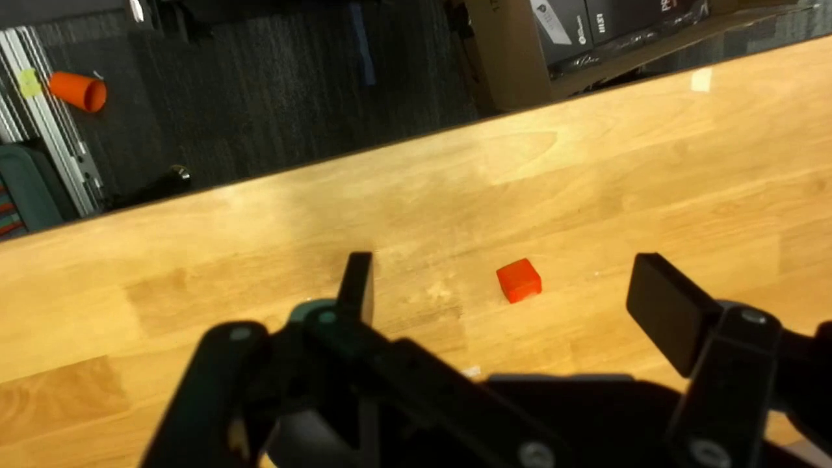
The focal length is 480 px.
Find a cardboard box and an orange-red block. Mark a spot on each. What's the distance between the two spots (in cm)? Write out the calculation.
Cardboard box: pixel (492, 25), depth ≈ 101.0 cm
Orange-red block: pixel (521, 285), depth ≈ 58.2 cm
Gap in the image plane ≈ 50.8 cm
Depth gap = 101.0 - 58.2 = 42.8 cm
Straight-line distance = √(gap in the image plane² + depth gap²) = √(50.8² + 42.8²) = 66.4 cm
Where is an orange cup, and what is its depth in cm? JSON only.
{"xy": [82, 90], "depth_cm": 104.1}
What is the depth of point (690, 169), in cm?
59.2
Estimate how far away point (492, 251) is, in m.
0.586
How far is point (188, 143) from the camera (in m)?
1.184
